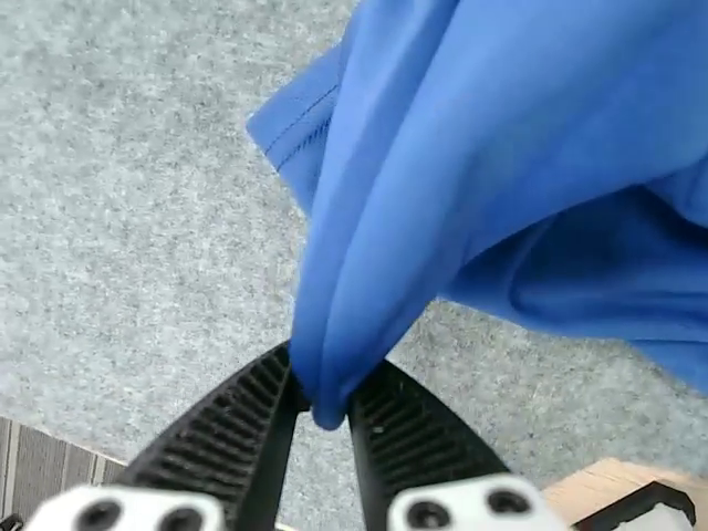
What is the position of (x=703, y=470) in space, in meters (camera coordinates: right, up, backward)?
(0.137, -0.079, -0.190)

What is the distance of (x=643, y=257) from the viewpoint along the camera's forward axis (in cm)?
15.4

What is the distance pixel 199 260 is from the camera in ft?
0.696

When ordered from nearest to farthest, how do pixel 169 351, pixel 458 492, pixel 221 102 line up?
pixel 458 492, pixel 221 102, pixel 169 351

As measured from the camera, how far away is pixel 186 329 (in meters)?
0.222

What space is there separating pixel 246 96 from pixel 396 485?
0.154 metres

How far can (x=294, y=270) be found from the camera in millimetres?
205

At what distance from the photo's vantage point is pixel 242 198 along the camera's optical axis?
7.93 inches

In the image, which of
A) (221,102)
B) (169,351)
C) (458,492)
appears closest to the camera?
(458,492)

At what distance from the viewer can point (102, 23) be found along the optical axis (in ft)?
0.645

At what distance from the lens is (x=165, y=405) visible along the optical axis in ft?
0.767

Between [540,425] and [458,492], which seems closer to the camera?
[458,492]

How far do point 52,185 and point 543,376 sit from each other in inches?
8.57

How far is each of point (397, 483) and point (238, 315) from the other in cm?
14.3

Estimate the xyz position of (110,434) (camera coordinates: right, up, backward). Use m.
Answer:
(-0.112, -0.083, -0.245)

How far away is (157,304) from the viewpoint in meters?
0.222

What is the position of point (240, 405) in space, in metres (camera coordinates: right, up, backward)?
(-0.020, -0.029, -0.101)

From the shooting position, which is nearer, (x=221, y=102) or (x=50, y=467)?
(x=221, y=102)

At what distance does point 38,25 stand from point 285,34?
10.4 centimetres

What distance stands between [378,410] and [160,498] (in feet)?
0.146

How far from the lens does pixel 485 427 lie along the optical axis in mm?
203

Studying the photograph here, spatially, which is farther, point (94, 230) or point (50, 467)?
point (50, 467)

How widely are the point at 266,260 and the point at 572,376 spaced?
0.127m
